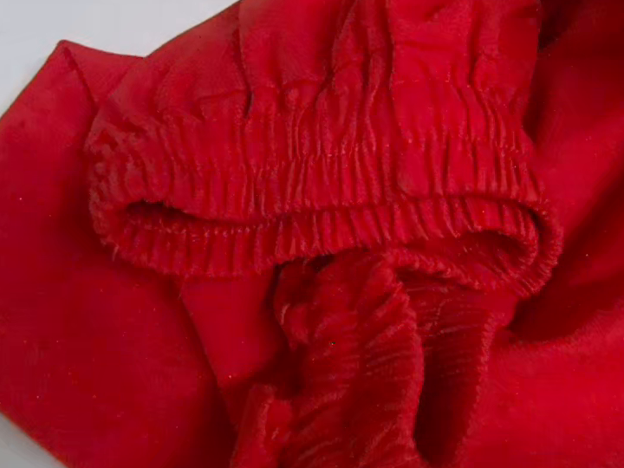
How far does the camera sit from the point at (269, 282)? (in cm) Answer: Maybe 19.5 cm.
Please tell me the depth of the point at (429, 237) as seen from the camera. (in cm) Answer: The point at (429, 237) sits about 16.9 cm away.
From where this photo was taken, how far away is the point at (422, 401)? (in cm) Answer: Maybe 14.2 cm.
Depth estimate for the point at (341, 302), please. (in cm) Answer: 16.3 cm.
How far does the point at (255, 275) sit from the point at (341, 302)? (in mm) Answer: Straight line: 39 mm.
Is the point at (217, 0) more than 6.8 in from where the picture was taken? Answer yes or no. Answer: Yes
